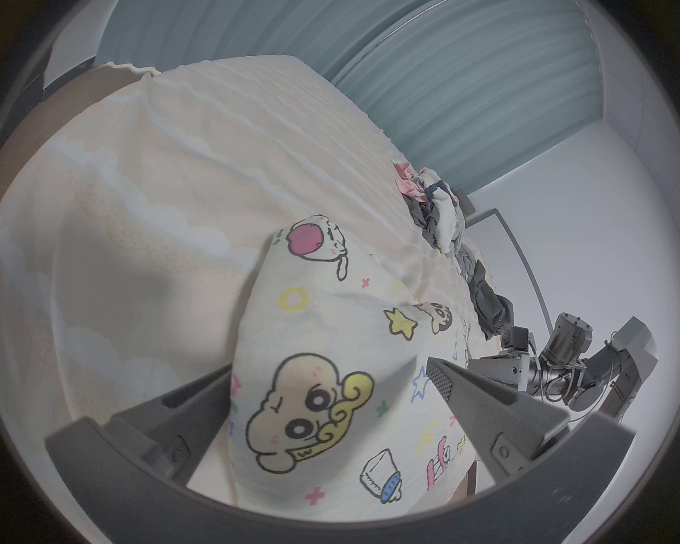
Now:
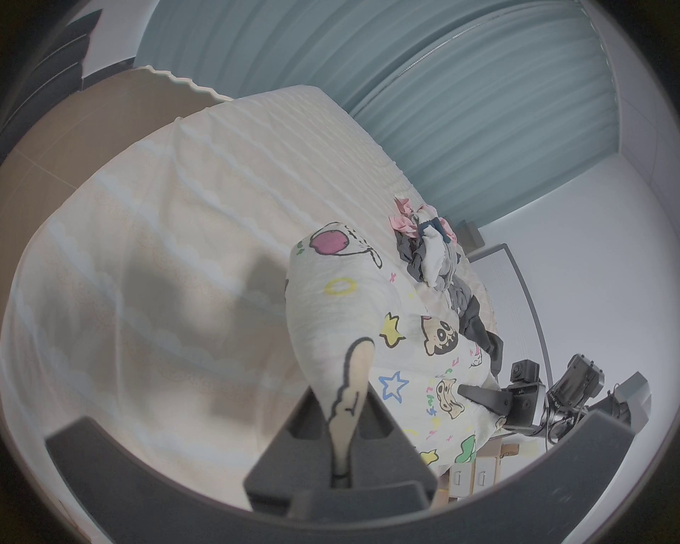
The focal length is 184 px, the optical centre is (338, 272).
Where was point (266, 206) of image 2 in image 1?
[273, 156]
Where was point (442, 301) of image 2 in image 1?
[453, 268]
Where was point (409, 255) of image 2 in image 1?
[422, 220]
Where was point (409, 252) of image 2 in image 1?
[422, 217]
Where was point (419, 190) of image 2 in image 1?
[409, 158]
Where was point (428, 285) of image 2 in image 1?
[441, 252]
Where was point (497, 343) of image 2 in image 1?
[507, 305]
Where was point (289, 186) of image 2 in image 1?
[295, 138]
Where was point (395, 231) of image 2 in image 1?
[404, 195]
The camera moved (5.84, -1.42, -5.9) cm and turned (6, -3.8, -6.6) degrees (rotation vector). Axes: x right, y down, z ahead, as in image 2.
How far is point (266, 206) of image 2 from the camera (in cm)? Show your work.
In image 1: (273, 156)
Lens distortion: too large to triangulate
Depth by eye ≈ 23.6 cm
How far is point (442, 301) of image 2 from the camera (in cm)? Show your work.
In image 1: (453, 268)
Lens distortion: too large to triangulate
Depth by eye ≈ 59.1 cm
